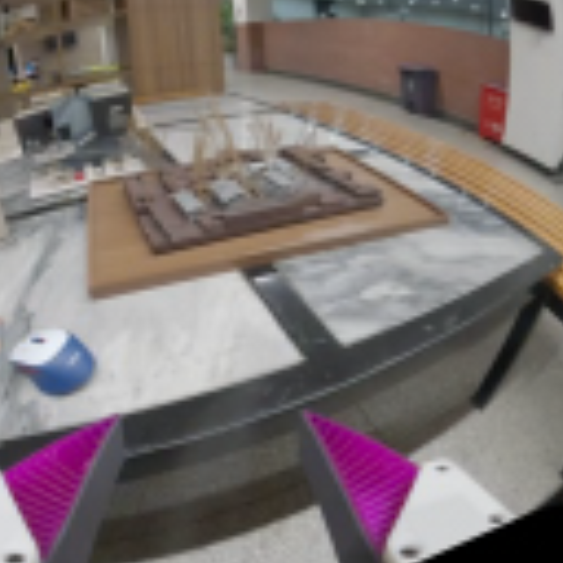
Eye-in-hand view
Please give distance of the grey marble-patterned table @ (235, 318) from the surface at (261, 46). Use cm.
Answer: 730.6
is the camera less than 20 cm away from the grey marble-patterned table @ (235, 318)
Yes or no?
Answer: No.
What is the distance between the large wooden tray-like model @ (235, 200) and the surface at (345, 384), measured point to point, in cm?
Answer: 36.1
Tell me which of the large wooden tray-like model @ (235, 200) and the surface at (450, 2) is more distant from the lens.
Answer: surface at (450, 2)
